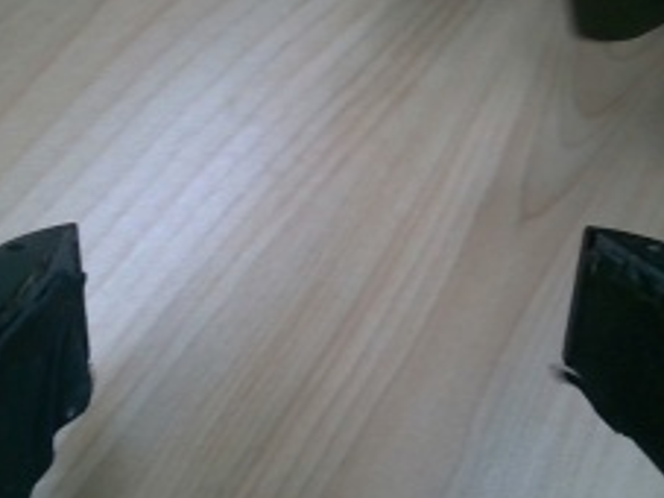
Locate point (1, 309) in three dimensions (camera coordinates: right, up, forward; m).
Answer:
(-0.037, -0.007, 0.068)

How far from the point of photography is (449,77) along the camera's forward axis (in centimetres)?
18.9

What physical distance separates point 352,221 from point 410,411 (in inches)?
1.88

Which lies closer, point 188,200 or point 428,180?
point 188,200

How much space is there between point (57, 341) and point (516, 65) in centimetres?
16.5

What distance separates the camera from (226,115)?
0.16 metres

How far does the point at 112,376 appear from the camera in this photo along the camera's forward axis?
0.13m

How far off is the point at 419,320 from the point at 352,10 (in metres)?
0.09

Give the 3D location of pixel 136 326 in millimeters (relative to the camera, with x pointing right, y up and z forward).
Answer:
(-42, -17, 134)

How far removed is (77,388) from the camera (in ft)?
0.29

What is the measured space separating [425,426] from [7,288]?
0.10m

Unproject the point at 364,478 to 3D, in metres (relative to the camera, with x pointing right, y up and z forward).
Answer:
(0.007, -0.049, 0.137)

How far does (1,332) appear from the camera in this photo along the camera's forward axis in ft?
0.22

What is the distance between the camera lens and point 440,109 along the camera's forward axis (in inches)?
7.23

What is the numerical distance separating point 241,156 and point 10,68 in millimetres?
60

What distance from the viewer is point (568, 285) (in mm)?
174

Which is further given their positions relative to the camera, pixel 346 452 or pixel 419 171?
pixel 419 171

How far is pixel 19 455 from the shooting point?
0.231 feet

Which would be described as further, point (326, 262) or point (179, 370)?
point (326, 262)

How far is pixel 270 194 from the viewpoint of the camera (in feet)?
0.51

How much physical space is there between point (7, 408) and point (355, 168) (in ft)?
0.38
